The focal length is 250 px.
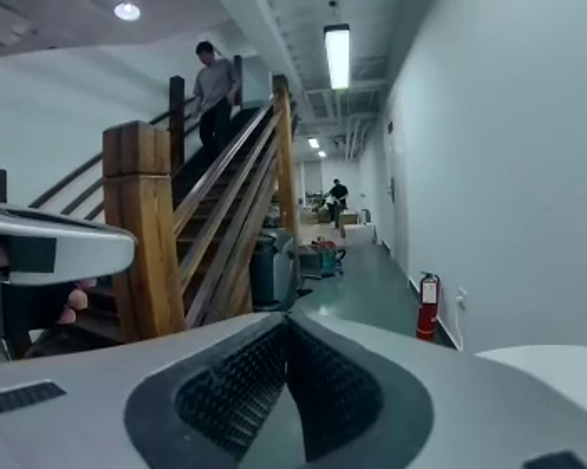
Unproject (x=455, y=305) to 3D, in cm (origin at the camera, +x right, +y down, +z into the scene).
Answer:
(100.3, 47.5, 144.9)

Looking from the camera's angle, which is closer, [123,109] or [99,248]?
[99,248]

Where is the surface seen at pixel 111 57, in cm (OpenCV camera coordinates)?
(-183.8, -168.5, 179.7)

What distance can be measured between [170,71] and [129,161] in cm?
302.8

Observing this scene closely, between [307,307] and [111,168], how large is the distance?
7.008ft

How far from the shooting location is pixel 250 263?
2.07 m

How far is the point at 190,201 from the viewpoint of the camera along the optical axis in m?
1.01

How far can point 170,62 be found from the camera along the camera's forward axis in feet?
8.72

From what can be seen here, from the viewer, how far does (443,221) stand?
63.16 inches

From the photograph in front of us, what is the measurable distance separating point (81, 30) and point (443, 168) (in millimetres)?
3231

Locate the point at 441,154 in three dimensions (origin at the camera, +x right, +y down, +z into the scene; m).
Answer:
(1.000, -0.503, 1.499)

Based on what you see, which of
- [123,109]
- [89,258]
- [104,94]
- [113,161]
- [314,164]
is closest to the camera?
[89,258]

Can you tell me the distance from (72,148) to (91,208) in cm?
54.0

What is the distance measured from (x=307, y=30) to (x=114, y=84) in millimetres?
2033

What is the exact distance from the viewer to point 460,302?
4.488 ft

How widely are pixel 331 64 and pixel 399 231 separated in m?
2.13

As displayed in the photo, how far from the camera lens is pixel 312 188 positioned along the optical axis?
17.583 feet

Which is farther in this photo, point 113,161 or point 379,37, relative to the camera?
point 379,37

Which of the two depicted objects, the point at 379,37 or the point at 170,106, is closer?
the point at 379,37

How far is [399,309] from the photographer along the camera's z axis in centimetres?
222.7

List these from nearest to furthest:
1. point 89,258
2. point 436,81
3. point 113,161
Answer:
point 89,258 < point 113,161 < point 436,81

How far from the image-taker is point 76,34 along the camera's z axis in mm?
1363

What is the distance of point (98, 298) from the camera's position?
1615 mm
